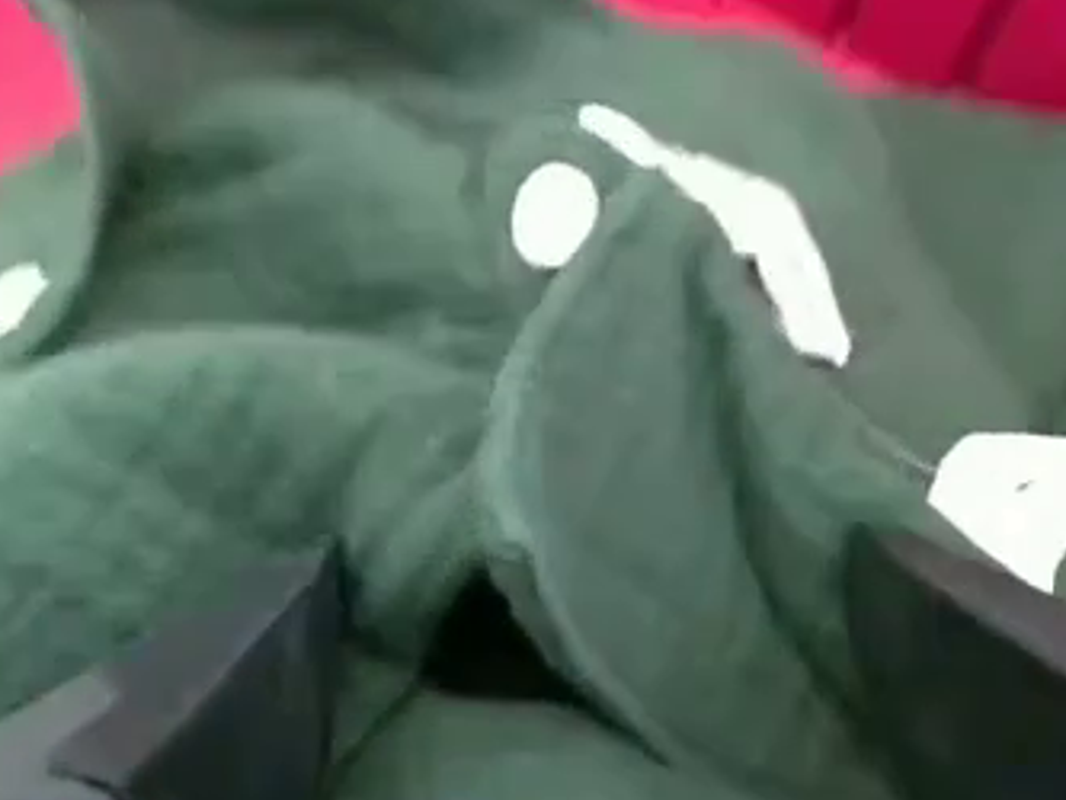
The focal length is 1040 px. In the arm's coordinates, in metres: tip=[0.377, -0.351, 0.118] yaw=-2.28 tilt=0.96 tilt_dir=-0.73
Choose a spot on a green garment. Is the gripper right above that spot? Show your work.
Green garment: at (427, 484)
Going straight down, the gripper lands at: (584, 596)
Offset right in the picture ≈ -0.017 m
Offset up in the picture ≈ 0.011 m
Picture right, in the arm's axes = (cos(yaw), sin(yaw)) = (cos(-2.28), sin(-2.28)) = (-0.651, -0.759)
Picture up, in the arm's axes = (-sin(yaw), cos(yaw)) = (0.759, -0.651)
Move = offset right × picture right + offset up × picture up = -0.017 × (-0.651, -0.759) + 0.011 × (0.759, -0.651) = (0.019, 0.006) m
New position = tip + move = (0.377, -0.351) + (0.019, 0.006) = (0.396, -0.345) m
Length of the move = √(0.019² + 0.006²) = 0.01992 m
Lined up (within 0.02 m)? 0.01992 < 0.02, so yes
